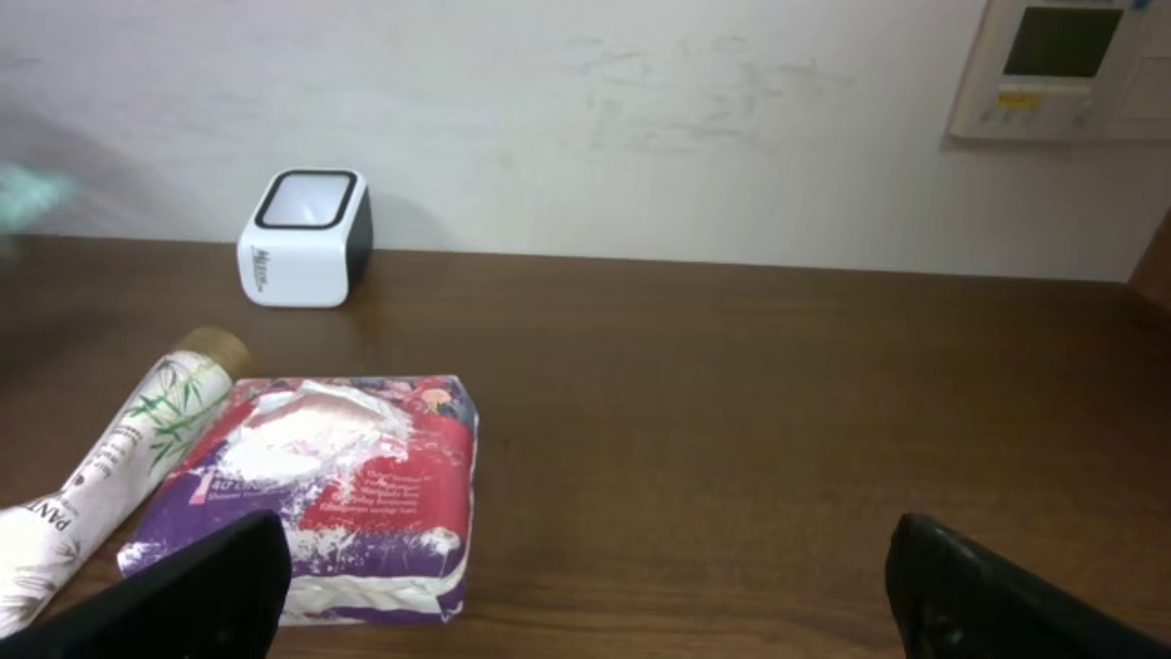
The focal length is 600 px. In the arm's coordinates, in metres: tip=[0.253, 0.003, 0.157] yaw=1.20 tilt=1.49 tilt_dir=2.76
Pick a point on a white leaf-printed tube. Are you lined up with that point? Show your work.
White leaf-printed tube: at (59, 528)
Where the gripper would land, going straight down: below the picture
Error right in the picture ~ -0.226 m
Error up in the picture ~ 0.117 m
Picture right, in the arm's axes = (cos(yaw), sin(yaw)) = (cos(1.20), sin(1.20)) = (0.362, 0.932)
Picture up, in the arm's axes = (-sin(yaw), cos(yaw)) = (-0.932, 0.362)
Move = error right * picture right + error up * picture up = -0.226 * (0.362, 0.932) + 0.117 * (-0.932, 0.362) = (-0.191, -0.168) m
Target = tip + move = (0.253, 0.003) + (-0.191, -0.168) = (0.062, -0.165) m
Length of the move = sqrt((-0.191)**2 + (-0.168)**2) = 0.254 m
Lined up (within 0.02 m)? 0.254 >= 0.02, so no
